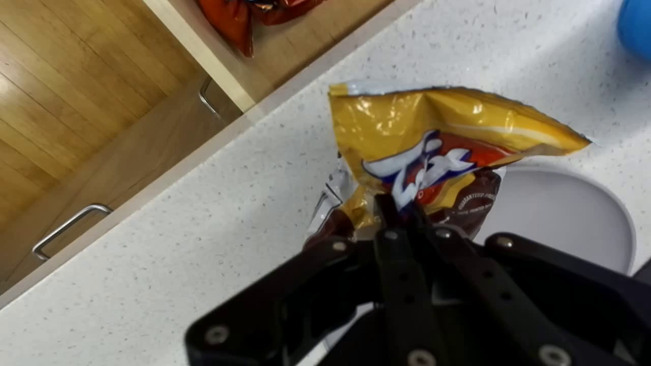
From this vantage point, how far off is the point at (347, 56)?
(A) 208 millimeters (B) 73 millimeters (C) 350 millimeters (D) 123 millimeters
(A)
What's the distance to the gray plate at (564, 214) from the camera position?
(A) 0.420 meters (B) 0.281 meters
(B)
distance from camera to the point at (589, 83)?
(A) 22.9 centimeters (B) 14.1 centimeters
(A)
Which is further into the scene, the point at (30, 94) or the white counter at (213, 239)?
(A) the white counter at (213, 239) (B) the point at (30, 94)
(B)
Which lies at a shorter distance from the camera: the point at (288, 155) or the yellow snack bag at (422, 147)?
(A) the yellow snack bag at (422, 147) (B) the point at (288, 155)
(A)
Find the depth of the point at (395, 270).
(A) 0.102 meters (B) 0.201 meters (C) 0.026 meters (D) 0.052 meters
(A)
